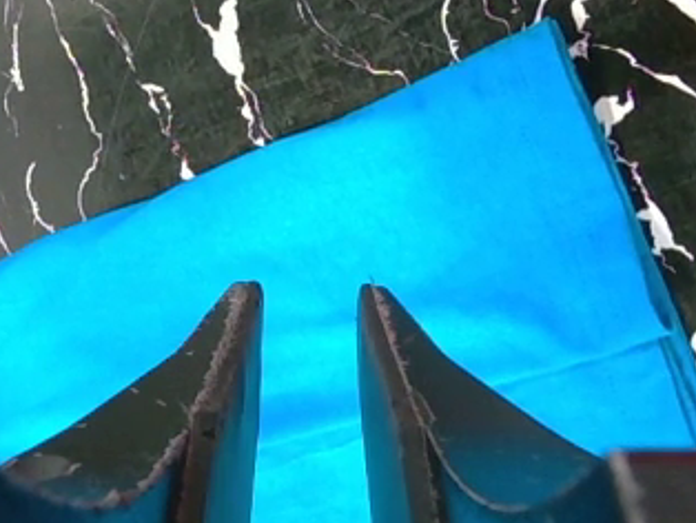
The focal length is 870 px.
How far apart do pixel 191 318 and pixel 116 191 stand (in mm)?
59

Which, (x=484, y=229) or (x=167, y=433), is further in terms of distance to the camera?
(x=484, y=229)

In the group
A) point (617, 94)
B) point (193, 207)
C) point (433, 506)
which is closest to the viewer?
point (433, 506)

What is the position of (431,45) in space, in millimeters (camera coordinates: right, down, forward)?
(28, -73, 288)

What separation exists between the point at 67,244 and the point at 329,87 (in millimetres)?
129

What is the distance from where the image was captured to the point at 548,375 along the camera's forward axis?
0.960 ft

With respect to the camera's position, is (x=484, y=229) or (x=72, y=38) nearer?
(x=484, y=229)

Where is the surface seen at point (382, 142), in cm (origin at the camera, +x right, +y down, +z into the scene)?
(1.2, -4.1, 29.5)

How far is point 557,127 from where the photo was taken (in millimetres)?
272

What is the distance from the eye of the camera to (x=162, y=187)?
1.103 ft

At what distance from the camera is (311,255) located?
315 mm

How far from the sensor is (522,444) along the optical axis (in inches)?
3.27

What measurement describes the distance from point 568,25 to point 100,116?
0.599 ft

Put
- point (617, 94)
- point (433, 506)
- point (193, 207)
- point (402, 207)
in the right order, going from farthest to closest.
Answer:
point (193, 207) > point (402, 207) > point (617, 94) > point (433, 506)

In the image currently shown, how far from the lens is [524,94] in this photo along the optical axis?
273mm

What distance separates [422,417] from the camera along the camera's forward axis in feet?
0.300

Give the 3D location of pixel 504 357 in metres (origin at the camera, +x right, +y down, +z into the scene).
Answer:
(0.052, 0.032, 0.296)

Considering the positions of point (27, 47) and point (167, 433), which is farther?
point (27, 47)

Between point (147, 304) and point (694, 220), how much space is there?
20.2 centimetres

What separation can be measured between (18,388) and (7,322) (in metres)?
0.030

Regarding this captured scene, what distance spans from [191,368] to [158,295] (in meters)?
0.243

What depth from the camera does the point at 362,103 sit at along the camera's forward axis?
0.301 meters

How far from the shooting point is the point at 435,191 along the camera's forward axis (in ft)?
0.960
